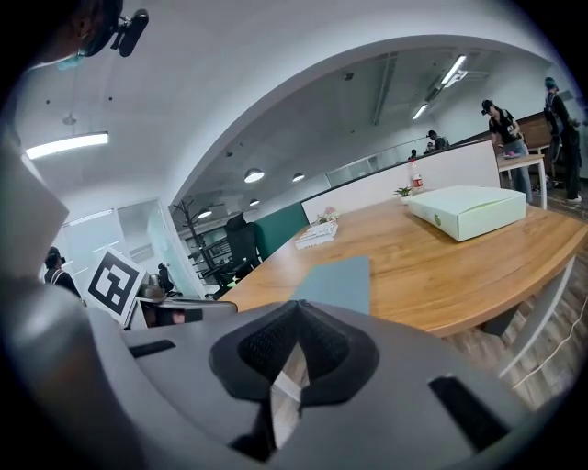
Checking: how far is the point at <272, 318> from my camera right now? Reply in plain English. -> Roughly 0.078 m from the viewpoint.
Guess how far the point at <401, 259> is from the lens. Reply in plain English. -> Looks like 0.247 m.
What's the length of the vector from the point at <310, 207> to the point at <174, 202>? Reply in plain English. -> About 2.900 m apart.
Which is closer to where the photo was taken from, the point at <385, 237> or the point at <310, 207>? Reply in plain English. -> The point at <385, 237> is closest.
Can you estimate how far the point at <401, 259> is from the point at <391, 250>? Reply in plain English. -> Around 0.052 m, point to point.
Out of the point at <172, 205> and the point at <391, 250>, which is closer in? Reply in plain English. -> Closer: the point at <391, 250>
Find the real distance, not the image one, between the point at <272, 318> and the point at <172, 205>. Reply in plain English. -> The distance is about 3.526 m.
